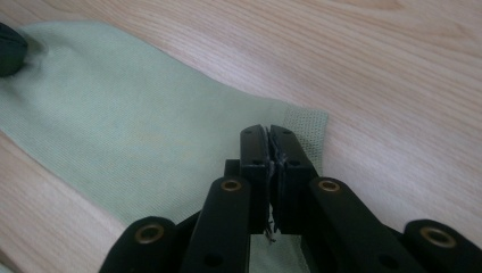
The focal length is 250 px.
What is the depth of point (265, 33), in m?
0.132
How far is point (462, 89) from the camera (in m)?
0.119
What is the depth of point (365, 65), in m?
0.125
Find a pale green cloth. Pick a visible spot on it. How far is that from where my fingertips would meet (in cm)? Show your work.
Where the fingertips would meet: pixel (260, 150), depth ≈ 11.2 cm
Pale green cloth: pixel (121, 118), depth ≈ 12.4 cm
Ahead = object depth − fingertip depth = 12.4 − 11.2 = 1.2 cm
Right of the fingertips ≈ -6.9 cm
Down from the fingertips ≈ -1.5 cm
Distance = √(ahead² + right² + down²) = √(1.2² + (-6.9)² + (-1.5)²) = 7.2 cm
